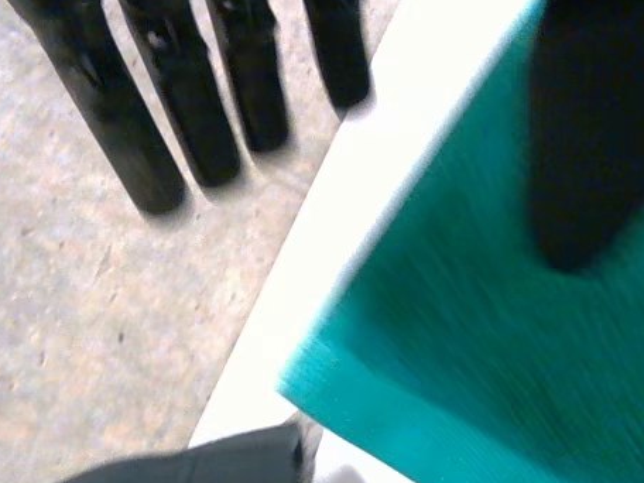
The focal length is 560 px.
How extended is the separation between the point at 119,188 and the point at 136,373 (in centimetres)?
16.9

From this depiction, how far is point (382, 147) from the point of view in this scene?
17.14 inches

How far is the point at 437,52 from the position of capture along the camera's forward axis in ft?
1.399

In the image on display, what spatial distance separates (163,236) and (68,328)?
11.4 centimetres

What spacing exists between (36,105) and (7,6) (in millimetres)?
85

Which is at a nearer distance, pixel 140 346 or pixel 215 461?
pixel 215 461

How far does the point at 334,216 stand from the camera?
0.457 meters

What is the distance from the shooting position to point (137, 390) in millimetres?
506

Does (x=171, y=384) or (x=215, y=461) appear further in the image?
(x=171, y=384)

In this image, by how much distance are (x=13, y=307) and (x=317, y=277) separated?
10.35 inches

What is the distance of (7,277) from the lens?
469mm

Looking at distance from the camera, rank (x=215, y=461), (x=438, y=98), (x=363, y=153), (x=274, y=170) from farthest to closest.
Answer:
(x=274, y=170) > (x=363, y=153) > (x=438, y=98) > (x=215, y=461)

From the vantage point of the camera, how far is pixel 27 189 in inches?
18.75

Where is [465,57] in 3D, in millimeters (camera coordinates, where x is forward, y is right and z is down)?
(373, 97, -124)

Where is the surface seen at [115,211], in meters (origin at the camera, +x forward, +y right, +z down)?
(0.502, -0.186, -0.027)

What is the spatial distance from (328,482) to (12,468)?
1.119 feet

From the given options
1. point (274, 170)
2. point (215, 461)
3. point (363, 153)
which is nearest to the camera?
point (215, 461)

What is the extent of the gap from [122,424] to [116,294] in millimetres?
118

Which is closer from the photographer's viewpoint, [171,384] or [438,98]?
[438,98]

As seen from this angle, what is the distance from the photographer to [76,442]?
48.6 centimetres

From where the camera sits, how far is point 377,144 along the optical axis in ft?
1.457

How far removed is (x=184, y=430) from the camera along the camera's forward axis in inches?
20.52

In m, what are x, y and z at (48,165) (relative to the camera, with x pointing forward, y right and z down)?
(0.483, -0.236, -0.065)
